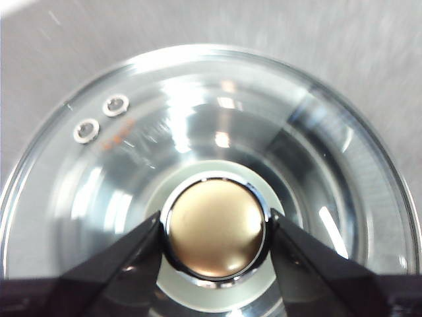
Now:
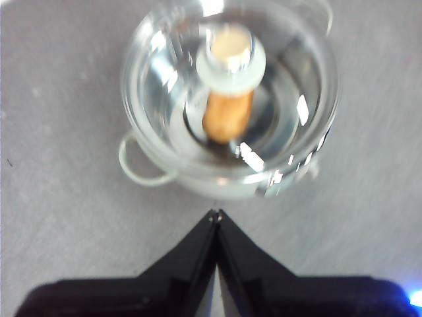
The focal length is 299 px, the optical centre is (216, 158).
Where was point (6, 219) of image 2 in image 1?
out of view
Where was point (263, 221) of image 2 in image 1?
out of view
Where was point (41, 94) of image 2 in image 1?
out of view
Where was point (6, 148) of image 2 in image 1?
out of view
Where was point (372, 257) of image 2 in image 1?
out of view
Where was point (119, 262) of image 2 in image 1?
out of view
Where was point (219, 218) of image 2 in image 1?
on the gripper
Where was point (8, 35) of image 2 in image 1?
out of view
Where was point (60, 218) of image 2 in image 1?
out of view
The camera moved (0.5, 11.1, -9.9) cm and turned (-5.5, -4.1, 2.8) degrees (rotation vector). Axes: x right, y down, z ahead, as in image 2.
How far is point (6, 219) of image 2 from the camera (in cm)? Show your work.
Same point in image 1: out of view, so can't triangulate
Depth ≈ 45.7 cm
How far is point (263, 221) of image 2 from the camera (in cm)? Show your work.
Same point in image 1: out of view, so can't triangulate
Depth ≈ 43.2 cm
